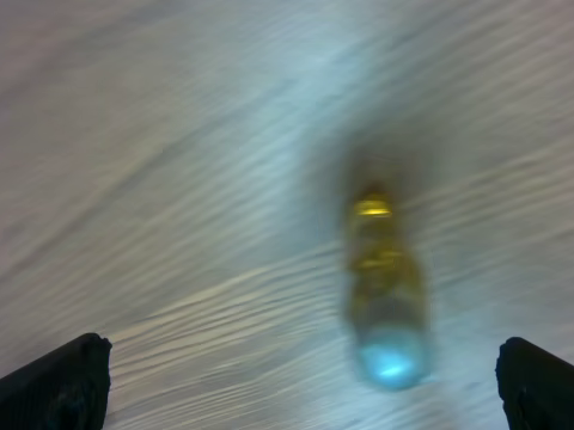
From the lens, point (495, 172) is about 26.9 centimetres away.
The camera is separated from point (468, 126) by 26.5 centimetres.
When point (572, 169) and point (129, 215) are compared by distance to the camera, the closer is point (572, 169).
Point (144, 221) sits 32.0 centimetres from the camera.
